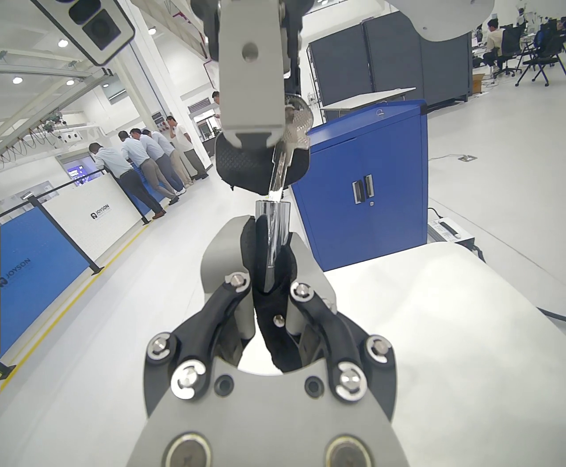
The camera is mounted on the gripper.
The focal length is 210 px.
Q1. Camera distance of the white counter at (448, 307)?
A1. 0.4 m

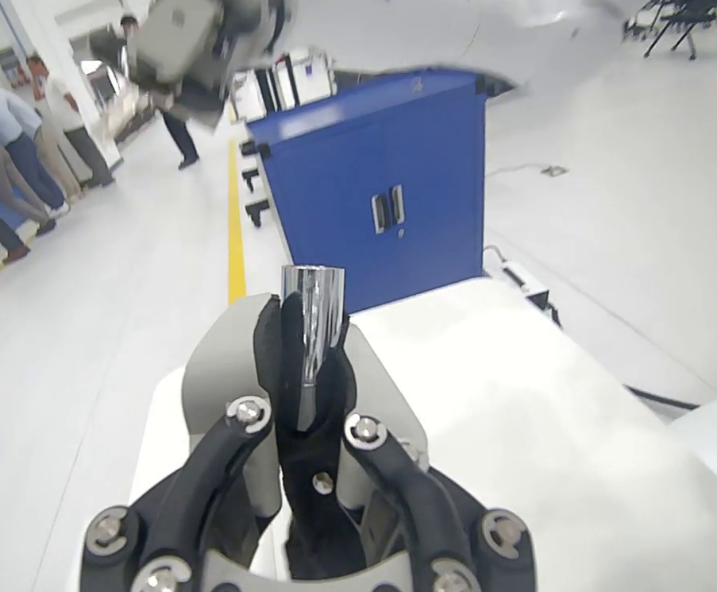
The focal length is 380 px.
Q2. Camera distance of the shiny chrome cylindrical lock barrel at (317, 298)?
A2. 0.1 m

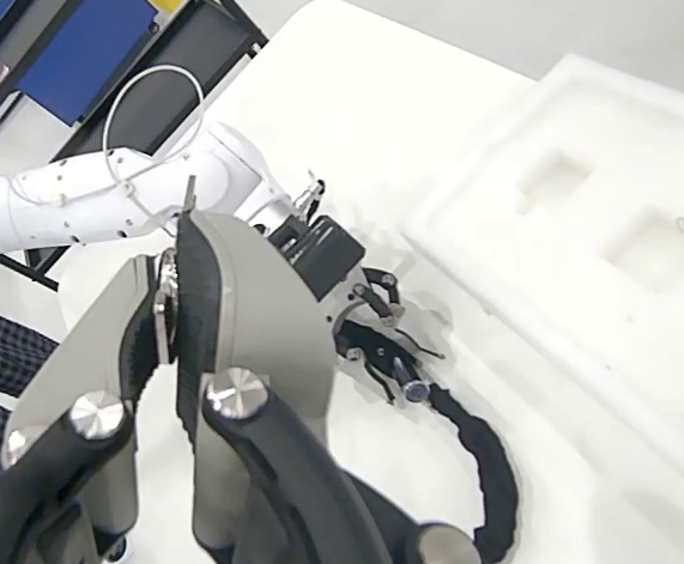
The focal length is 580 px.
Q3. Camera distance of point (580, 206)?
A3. 0.5 m

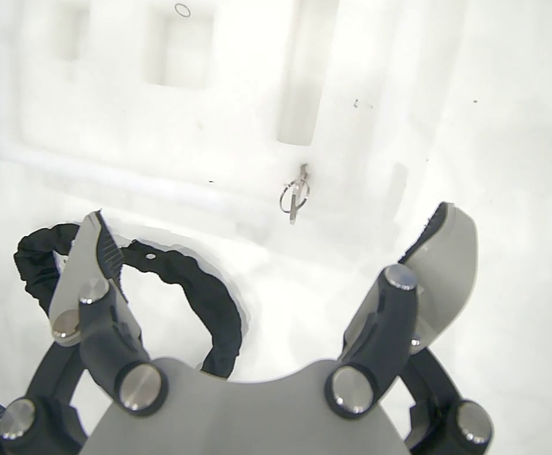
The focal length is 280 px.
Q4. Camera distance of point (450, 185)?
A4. 0.2 m

